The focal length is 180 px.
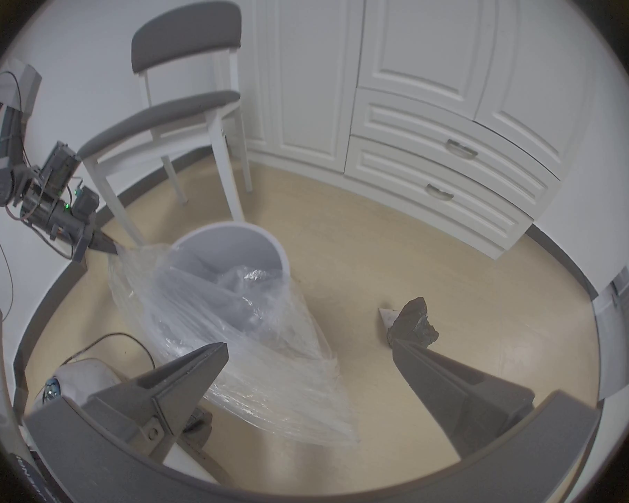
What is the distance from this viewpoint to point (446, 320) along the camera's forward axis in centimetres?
44.5

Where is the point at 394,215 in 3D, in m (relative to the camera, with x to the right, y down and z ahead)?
(0.346, -0.155, 0.735)

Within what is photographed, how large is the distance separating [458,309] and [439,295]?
79 mm

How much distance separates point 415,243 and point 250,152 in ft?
3.270

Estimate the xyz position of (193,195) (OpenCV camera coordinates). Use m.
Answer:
(-0.599, -0.284, 0.770)

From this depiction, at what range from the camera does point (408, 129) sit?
50.6 centimetres

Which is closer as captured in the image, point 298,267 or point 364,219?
point 298,267

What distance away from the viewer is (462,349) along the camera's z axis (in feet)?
1.271

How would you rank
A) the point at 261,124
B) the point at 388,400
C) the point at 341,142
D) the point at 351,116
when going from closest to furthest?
the point at 388,400
the point at 351,116
the point at 341,142
the point at 261,124

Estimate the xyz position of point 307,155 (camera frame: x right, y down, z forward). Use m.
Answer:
(-0.029, -0.452, 0.797)

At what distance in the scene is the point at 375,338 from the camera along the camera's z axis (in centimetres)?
41.6

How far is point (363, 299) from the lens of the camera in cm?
48.3

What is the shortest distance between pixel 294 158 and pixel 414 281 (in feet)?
2.509

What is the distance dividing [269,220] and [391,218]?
1.623 feet

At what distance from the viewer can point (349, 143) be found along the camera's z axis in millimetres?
658

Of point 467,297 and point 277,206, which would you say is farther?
point 277,206

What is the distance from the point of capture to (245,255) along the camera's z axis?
1.127 ft

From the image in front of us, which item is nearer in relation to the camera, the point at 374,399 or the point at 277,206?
the point at 374,399

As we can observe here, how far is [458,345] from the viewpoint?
396 mm

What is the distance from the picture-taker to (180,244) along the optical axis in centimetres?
27.1

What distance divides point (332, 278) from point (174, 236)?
2.047ft

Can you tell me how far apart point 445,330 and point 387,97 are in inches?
29.38

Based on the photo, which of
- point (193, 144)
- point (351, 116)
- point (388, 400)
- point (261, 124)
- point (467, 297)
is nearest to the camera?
point (193, 144)
